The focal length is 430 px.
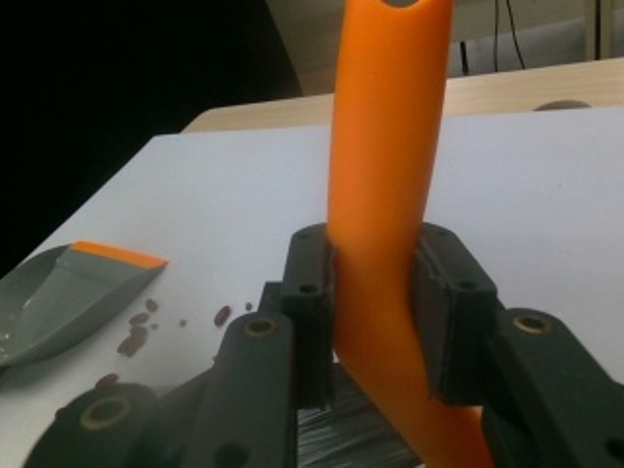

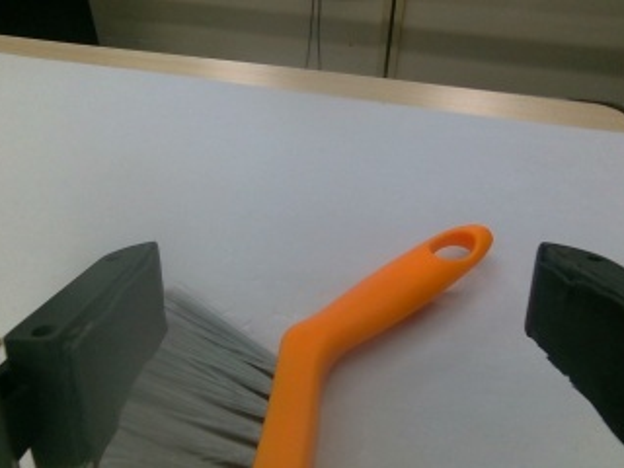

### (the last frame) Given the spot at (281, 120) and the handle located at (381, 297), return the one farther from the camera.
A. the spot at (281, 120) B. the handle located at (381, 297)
A. the spot at (281, 120)

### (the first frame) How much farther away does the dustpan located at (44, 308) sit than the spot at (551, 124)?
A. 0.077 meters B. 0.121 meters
B. 0.121 meters

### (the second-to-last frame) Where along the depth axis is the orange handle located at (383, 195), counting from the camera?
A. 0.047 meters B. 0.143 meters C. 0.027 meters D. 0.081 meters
D. 0.081 meters

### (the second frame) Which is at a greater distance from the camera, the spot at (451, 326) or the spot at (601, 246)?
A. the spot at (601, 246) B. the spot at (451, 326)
A. the spot at (601, 246)

